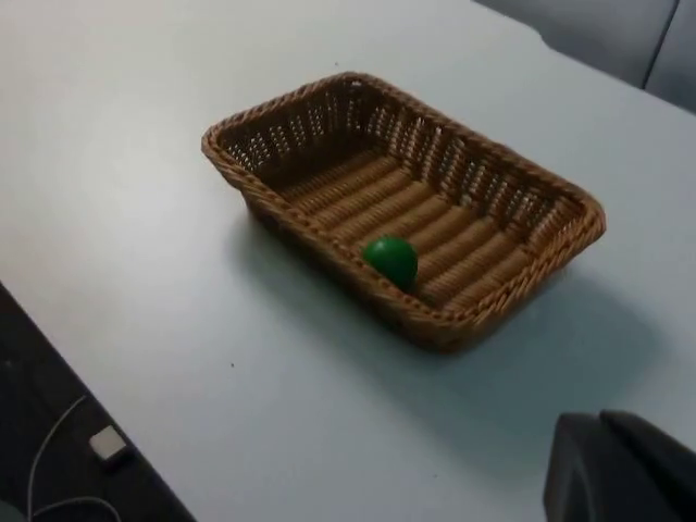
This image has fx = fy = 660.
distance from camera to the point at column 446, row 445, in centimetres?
Somewhere near 43.3 cm.
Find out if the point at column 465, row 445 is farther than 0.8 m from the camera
no
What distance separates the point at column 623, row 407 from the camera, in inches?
18.2 in from the camera.
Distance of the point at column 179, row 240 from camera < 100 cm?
yes
